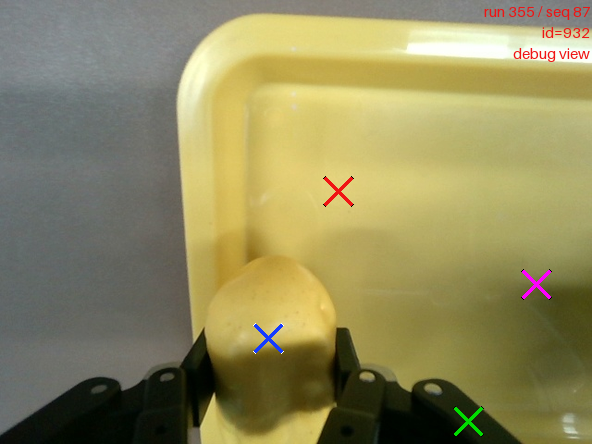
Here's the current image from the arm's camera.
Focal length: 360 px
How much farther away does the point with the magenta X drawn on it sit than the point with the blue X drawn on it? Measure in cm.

About 7.1 cm further away.

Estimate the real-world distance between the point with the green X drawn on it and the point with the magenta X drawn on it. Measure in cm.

Approximately 12.8 cm.

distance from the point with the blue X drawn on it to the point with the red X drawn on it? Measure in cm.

I get 8.3 cm.

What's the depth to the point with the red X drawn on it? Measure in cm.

The point with the red X drawn on it sits about 17.5 cm away.

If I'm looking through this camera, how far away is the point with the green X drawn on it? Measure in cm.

I'd estimate 9.4 cm.

